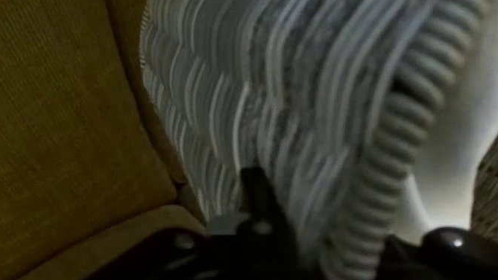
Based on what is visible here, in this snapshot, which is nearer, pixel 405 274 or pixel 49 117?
pixel 405 274

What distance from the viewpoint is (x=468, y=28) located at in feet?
0.334

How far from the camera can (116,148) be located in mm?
522

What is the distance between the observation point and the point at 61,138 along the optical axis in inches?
18.82

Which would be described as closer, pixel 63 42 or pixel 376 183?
pixel 376 183

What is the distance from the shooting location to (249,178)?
155mm

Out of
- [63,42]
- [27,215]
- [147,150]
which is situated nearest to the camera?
[63,42]

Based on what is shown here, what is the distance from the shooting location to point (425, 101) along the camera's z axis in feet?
0.347

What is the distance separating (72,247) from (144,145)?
0.432 feet

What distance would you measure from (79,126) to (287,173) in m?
0.385

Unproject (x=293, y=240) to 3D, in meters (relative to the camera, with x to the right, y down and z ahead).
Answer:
(0.010, 0.023, 0.128)

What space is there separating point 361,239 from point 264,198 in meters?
0.035

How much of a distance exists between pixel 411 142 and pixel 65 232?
48.4 cm

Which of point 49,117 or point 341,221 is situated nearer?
point 341,221

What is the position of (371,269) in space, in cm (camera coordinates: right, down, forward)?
(2.3, 2.5, 10.8)

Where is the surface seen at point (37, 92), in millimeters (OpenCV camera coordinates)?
(-179, -40, 443)

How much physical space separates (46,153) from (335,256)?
0.409 metres

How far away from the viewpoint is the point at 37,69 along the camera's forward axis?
43.4 centimetres

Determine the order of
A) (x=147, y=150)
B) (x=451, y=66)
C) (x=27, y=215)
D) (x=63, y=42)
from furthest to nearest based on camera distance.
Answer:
(x=147, y=150)
(x=27, y=215)
(x=63, y=42)
(x=451, y=66)

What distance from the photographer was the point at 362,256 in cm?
11.4

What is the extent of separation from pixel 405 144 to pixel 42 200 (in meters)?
0.453

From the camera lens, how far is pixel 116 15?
470 mm

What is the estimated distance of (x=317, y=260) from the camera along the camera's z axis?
4.77 inches
